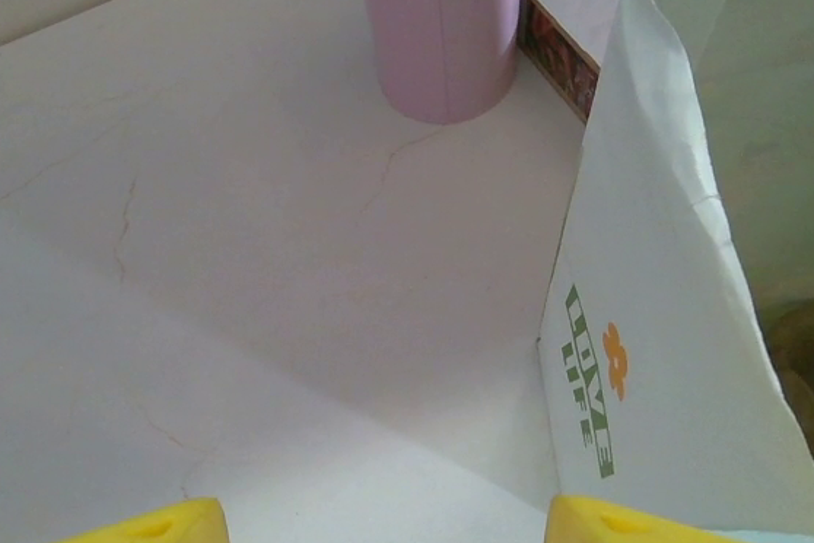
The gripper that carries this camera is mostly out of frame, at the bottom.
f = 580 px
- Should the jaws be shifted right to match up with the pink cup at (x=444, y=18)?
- Yes.
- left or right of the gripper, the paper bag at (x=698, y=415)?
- Right, as far as I can tell.
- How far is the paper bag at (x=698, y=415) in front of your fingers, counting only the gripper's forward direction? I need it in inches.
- Approx. 1.6 in.
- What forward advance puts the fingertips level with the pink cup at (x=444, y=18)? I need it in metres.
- Roughly 0.318 m.
